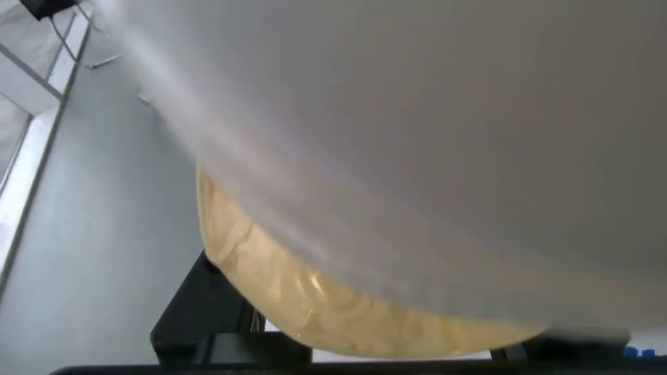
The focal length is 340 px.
Input: Give the depth of the surface at (85, 278) relative to the camera. (in meters) A rough figure will do. Just the number.
Output: 1.2
Input: Give the depth of the surface at (81, 65) relative to the camera. (in meters) A rough figure will do. Just the number.
Output: 2.3
Input: Give the depth of the surface at (99, 82) relative to the camera. (in meters) A rough figure will do. Just the number.
Output: 2.1
Input: Give the depth of the surface at (97, 102) relative to the camera. (in meters) A rough figure will do. Just the number.
Output: 2.0
Input: Give the depth of the surface at (133, 311) relative to the camera. (in meters) A rough figure will do. Just the number.
Output: 1.1
Input: Give the depth of the surface at (163, 285) relative to the camera. (in meters) A rough figure will do. Just the number.
Output: 1.1
Input: dist the surface at (99, 82) to the surface at (87, 65) in meters? A rough figure will do. Just the number.
Output: 0.3
Input: The surface at (133, 311) is how far from the surface at (163, 285) in meters? A rough figure will do. Just the number.
Output: 0.1
